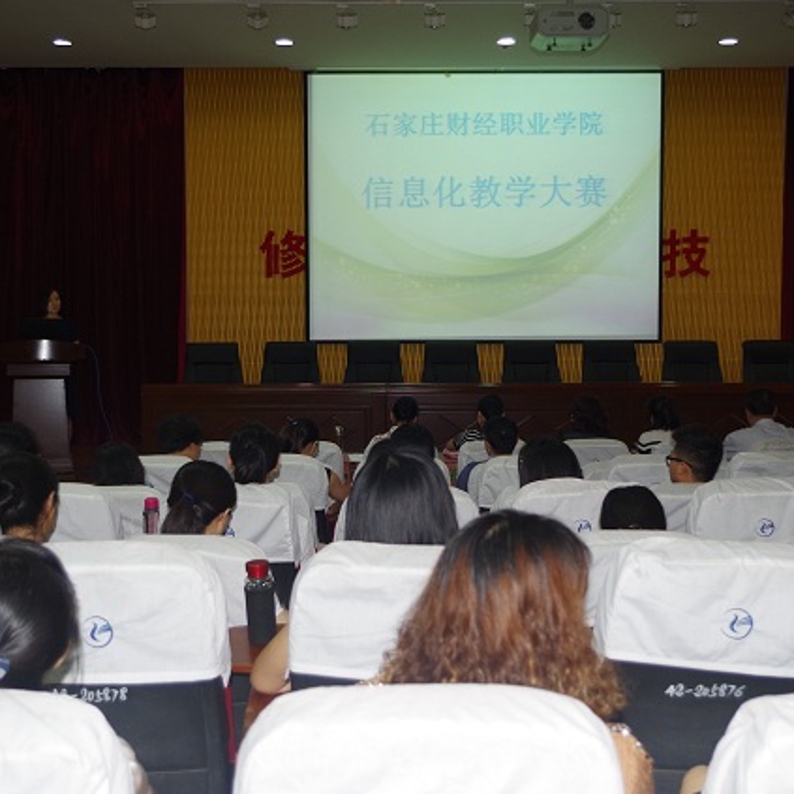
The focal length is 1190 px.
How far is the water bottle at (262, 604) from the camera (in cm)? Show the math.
Endpoints: (257, 558), (264, 646)
True span ≈ 19.7 cm
Span in the image = √((264 − 257)² + (646 − 558)²) = 88 px
Distance from the camera = focal length × true span ÷ span in the image = 1190 × 19.7 ÷ 88 = 266.4 cm
